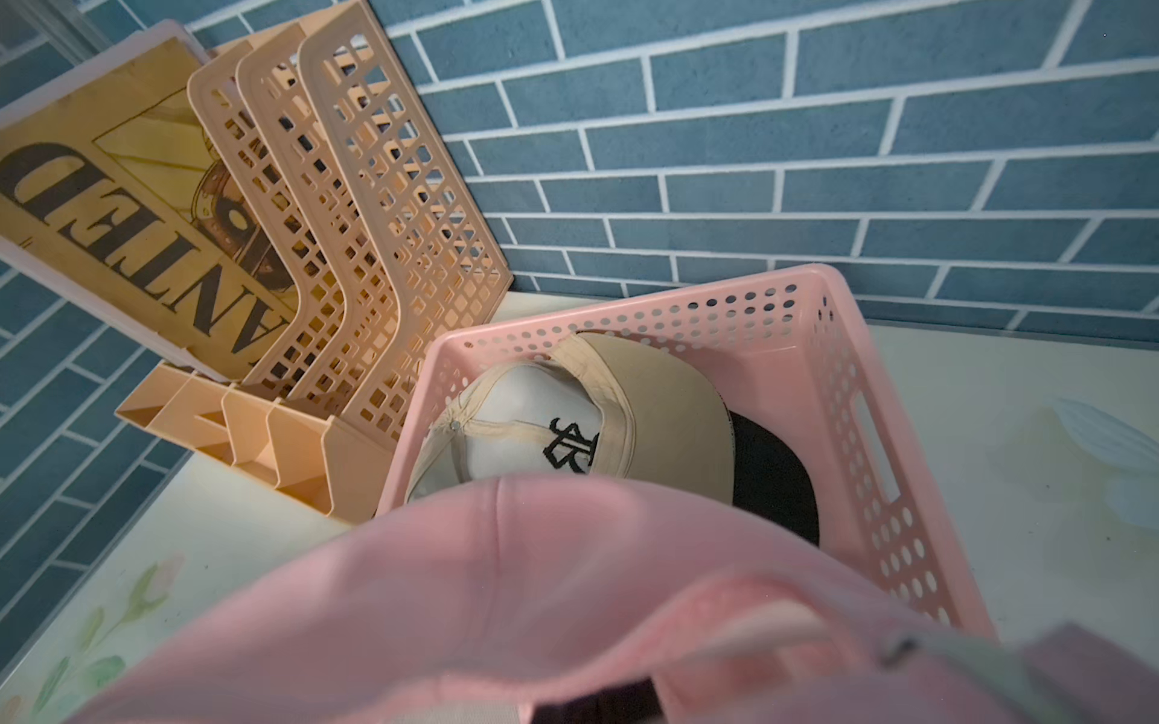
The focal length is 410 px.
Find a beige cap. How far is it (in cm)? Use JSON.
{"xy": [617, 411], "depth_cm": 27.3}
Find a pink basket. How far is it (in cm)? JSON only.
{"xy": [774, 333], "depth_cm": 35.3}
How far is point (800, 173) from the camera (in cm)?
31.3
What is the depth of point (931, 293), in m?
0.341
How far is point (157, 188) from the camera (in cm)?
36.1
